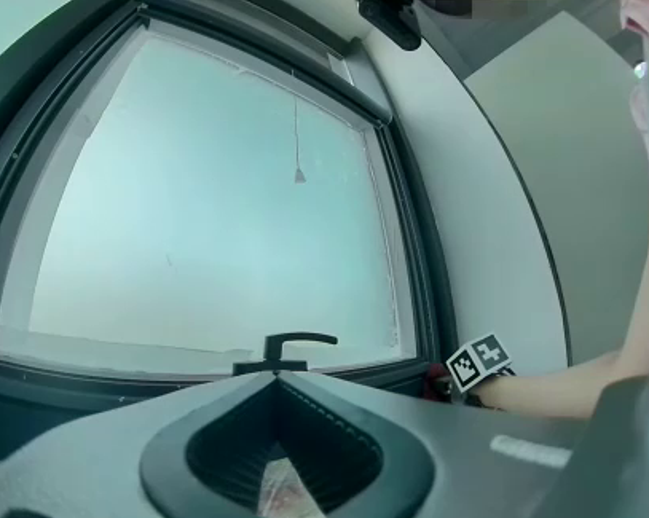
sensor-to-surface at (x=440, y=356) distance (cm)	55.7
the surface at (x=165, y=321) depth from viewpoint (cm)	27.3
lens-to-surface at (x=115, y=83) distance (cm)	28.9
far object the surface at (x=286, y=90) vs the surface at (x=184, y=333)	surface at (x=286, y=90)
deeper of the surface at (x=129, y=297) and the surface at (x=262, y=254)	surface at (x=262, y=254)
